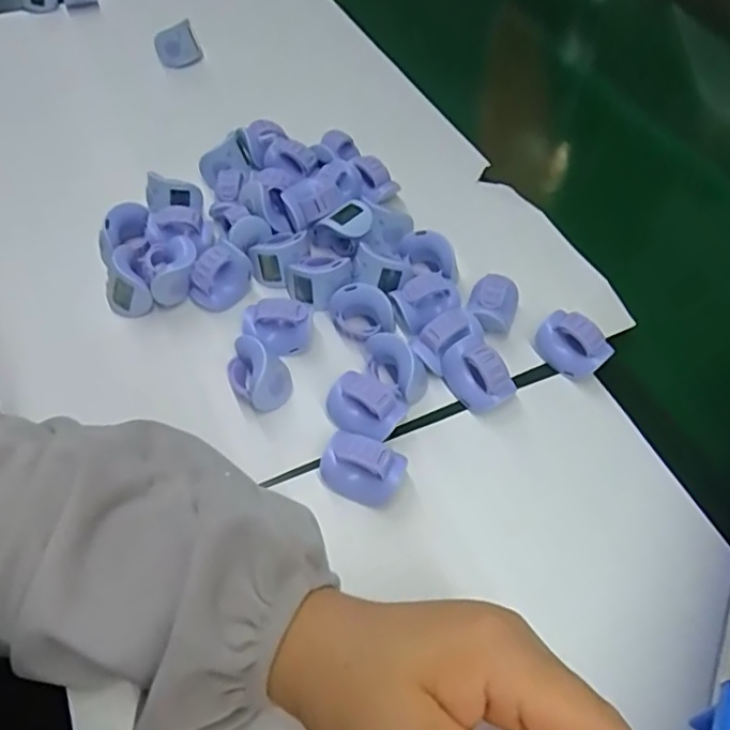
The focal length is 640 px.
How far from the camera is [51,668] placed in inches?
9.86

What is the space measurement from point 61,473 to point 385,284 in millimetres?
219

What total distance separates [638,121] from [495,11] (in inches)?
19.91

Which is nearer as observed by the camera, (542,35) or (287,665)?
(287,665)

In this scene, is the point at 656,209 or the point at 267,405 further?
the point at 656,209

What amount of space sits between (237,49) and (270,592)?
2.417ft

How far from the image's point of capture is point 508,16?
1.810 meters

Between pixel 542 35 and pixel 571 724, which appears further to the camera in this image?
pixel 542 35

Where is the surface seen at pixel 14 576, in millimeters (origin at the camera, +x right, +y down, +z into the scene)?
(-130, 79, 237)

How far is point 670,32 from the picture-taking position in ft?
4.818

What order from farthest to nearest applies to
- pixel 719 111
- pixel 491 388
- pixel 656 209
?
pixel 656 209, pixel 719 111, pixel 491 388

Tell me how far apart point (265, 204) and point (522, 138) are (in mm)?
1622

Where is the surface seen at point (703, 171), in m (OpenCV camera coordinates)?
(0.891, -0.508, 1.674)

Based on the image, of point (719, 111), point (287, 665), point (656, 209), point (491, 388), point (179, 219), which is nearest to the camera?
point (287, 665)

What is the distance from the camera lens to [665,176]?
5.759 feet

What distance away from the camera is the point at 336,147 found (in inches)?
18.09

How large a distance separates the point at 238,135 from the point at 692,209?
65.19 inches

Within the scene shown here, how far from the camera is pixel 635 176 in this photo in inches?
70.28

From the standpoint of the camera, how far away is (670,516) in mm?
372

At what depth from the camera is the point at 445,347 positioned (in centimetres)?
35.8

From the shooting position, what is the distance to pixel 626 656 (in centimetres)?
36.6

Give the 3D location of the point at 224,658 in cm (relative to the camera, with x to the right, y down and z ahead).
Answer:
(-4.7, 9.8, 21.2)

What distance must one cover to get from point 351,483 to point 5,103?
606 mm
